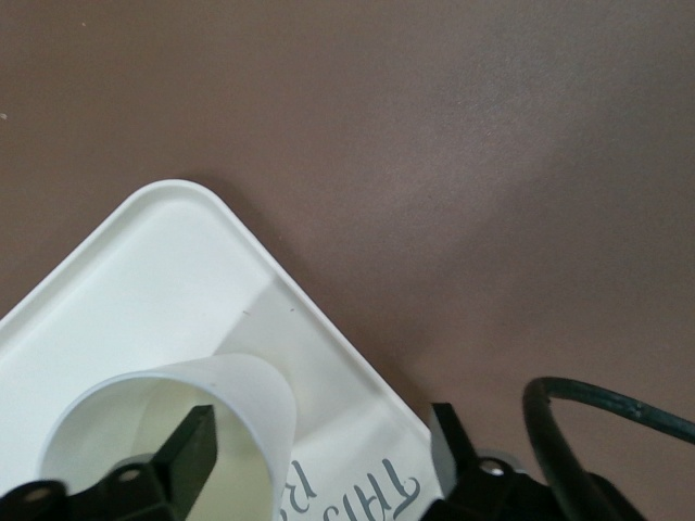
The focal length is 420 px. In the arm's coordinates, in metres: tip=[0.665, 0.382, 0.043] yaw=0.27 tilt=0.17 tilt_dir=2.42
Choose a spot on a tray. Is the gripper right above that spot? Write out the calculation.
Tray: pixel (164, 271)
Spot straight below the gripper: (335, 387)
Gap right in the picture ≈ -0.085 m
Gap up in the picture ≈ 0.058 m
Picture right, in the arm's axes = (cos(yaw), sin(yaw)) = (cos(0.27), sin(0.27)) = (0.964, 0.267)
Picture up, in the arm's axes = (-sin(yaw), cos(yaw)) = (-0.267, 0.964)
Move = gap right · picture right + gap up · picture up = -0.085 · (0.964, 0.267) + 0.058 · (-0.267, 0.964) = (-0.097, 0.033) m
Goal = tip + move = (0.665, 0.382) + (-0.097, 0.033) = (0.568, 0.415) m
Distance to move = √((-0.097)² + 0.033²) = 0.102 m
Lined up (within 0.02 m)? 0.102 ≥ 0.02, so no
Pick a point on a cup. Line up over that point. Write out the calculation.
Cup: pixel (244, 395)
Spot straight below the gripper: (335, 387)
Gap right in the picture ≈ -0.023 m
Gap up in the picture ≈ 0.014 m
Picture right, in the arm's axes = (cos(yaw), sin(yaw)) = (cos(0.27), sin(0.27)) = (0.964, 0.267)
Picture up, in the arm's axes = (-sin(yaw), cos(yaw)) = (-0.267, 0.964)
Move = gap right · picture right + gap up · picture up = -0.023 · (0.964, 0.267) + 0.014 · (-0.267, 0.964) = (-0.026, 0.007) m
Goal = tip + move = (0.665, 0.382) + (-0.026, 0.007) = (0.639, 0.389) m
Distance to move = √((-0.026)² + 0.007²) = 0.027 m
Lined up before the move (within 0.02 m)? 0.027 ≥ 0.02, so no
